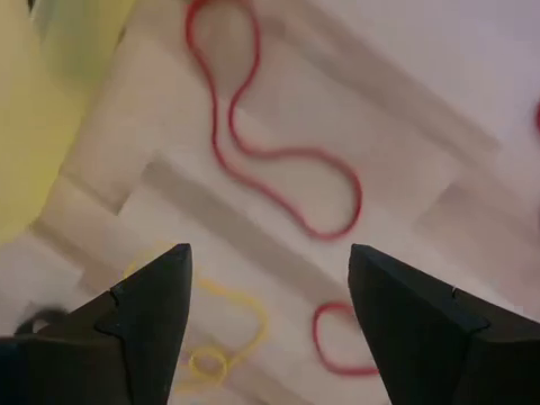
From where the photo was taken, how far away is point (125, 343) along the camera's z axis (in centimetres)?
5.8

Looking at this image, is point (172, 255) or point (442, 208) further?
point (442, 208)

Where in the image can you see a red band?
(264, 152)

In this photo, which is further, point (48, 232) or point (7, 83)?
point (48, 232)

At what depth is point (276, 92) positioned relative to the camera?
0.18 metres

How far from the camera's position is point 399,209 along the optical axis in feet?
0.60

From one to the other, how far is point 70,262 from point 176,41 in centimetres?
14.2

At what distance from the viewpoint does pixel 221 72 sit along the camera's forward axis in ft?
0.58

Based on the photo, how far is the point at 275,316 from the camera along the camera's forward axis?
0.676 ft

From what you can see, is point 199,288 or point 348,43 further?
point 199,288

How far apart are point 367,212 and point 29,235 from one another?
0.640 feet

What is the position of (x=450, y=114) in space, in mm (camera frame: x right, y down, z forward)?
(82, -40, 172)

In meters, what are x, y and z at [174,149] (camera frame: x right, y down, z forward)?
(-0.050, -0.028, 0.188)

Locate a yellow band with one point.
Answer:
(210, 326)

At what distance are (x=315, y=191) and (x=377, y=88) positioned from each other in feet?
0.18

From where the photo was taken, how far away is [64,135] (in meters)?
0.19

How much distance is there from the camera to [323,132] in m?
0.18

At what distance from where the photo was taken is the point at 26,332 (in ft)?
0.74
